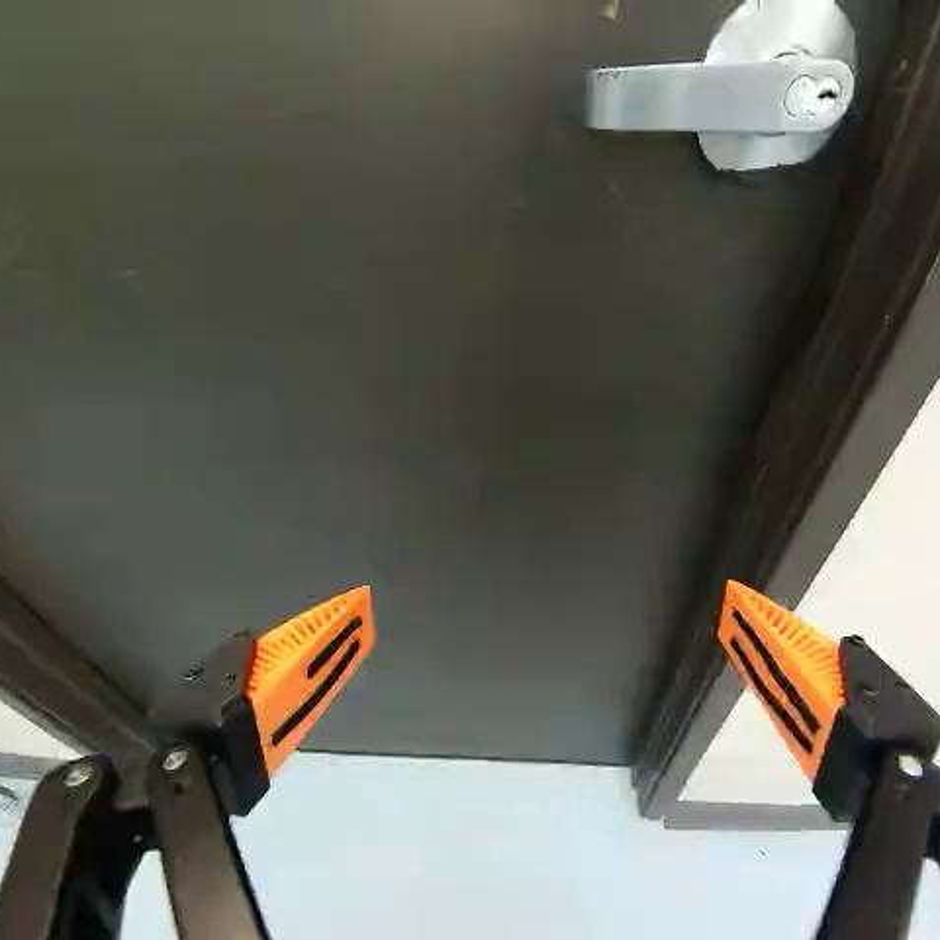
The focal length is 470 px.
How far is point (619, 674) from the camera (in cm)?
67.6
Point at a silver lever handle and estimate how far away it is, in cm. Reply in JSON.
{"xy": [688, 96], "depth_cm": 22.8}
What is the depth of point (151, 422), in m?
0.44
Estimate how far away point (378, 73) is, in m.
0.26
